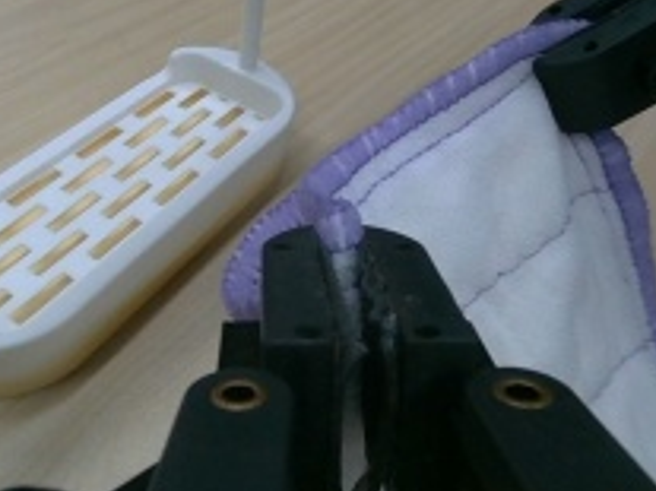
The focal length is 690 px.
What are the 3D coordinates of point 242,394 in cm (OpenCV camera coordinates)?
(-0.9, 1.5, 7.0)

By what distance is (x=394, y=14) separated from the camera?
0.377 metres

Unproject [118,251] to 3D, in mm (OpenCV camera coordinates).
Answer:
(-62, 2, 199)

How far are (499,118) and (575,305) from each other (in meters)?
0.042

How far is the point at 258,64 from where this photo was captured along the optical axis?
274mm

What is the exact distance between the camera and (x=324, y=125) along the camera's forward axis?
29.8cm

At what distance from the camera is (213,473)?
0.058m

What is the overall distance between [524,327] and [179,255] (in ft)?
0.402

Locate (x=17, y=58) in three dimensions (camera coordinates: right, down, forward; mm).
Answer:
(-137, -82, 292)

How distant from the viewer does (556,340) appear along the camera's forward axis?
135mm

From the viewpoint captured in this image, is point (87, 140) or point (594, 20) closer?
point (594, 20)

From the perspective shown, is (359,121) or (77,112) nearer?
(77,112)

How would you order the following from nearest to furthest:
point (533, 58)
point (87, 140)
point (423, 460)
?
point (423, 460)
point (533, 58)
point (87, 140)

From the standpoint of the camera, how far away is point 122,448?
0.185 metres

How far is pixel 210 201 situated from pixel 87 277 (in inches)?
2.00

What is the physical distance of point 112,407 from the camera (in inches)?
7.57

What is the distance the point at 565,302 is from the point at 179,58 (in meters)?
0.190

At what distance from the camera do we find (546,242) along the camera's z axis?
15.0cm

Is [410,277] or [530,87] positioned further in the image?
[530,87]

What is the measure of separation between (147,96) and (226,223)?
65mm

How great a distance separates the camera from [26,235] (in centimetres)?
21.2

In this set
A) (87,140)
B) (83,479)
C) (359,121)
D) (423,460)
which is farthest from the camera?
(359,121)

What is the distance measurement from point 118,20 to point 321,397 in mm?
298
